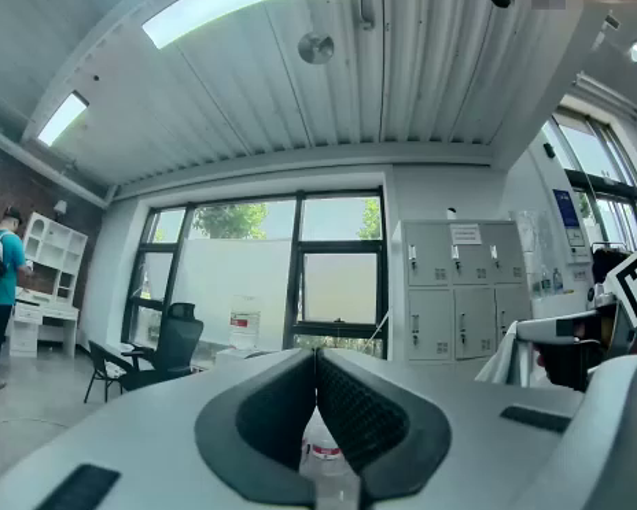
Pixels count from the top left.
Operator: how far is the surface at x=209, y=314 from the surface at x=485, y=278 in real life
Roughly is fine.
Robot: 291cm
Operator: Which one is less deep in the scene, the surface at x=485, y=278 or the surface at x=225, y=258?
Robot: the surface at x=485, y=278
Operator: ok so the surface at x=282, y=150 and the surface at x=415, y=314, which one is further away from the camera in this shot
Robot: the surface at x=282, y=150
Operator: I'm wondering how far the surface at x=486, y=339 is from the surface at x=282, y=150. Roughly is fine.
Robot: 269cm
